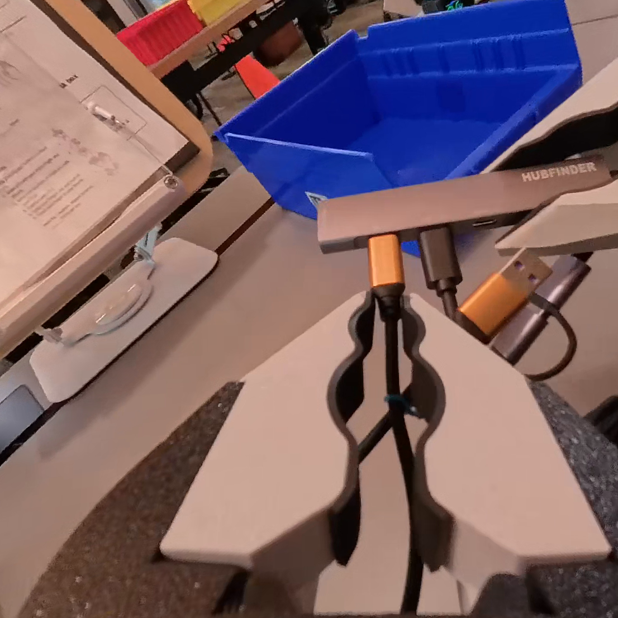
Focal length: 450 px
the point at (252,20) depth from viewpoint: 205.3 cm
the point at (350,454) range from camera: 7.7 cm
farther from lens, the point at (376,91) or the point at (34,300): the point at (376,91)
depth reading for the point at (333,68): 55.6 cm
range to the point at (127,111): 47.7 cm
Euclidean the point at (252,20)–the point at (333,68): 176.4 cm
